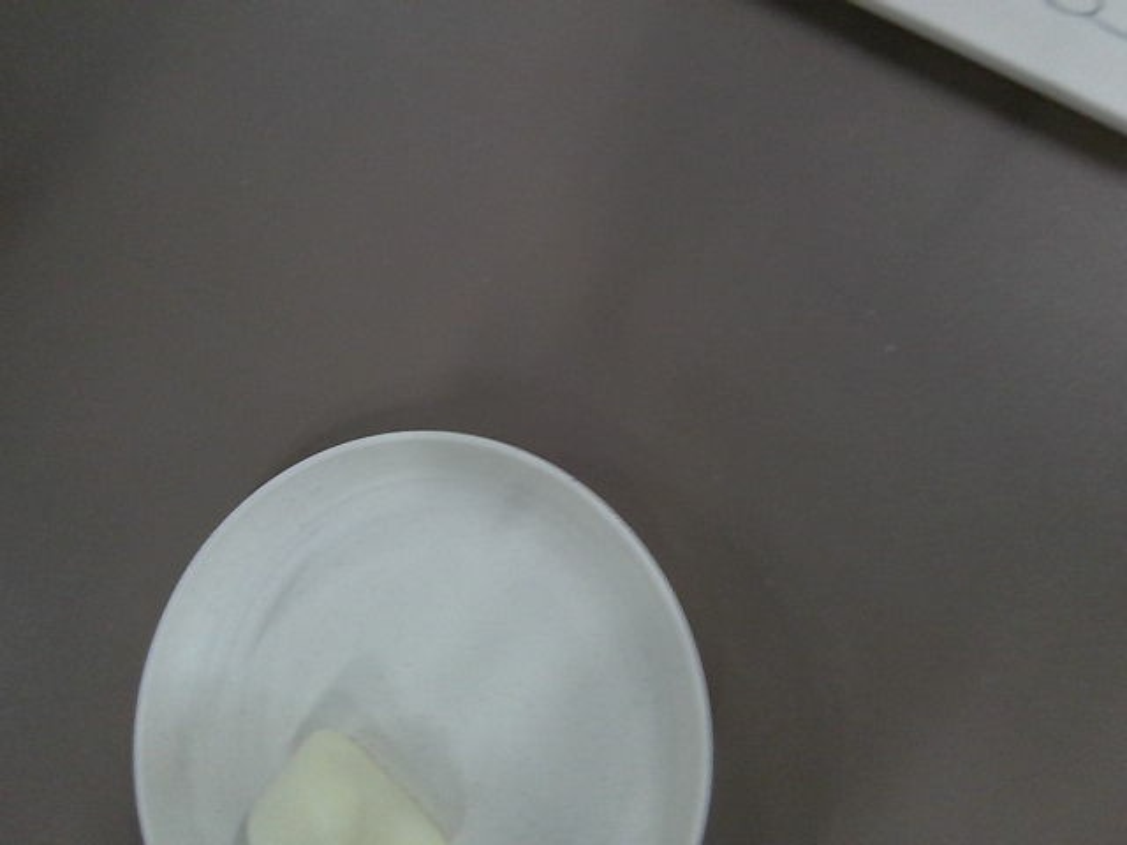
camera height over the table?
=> 28.8 cm.
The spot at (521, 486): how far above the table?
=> 1.8 cm.
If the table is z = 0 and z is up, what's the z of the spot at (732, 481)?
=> 0.0 cm.
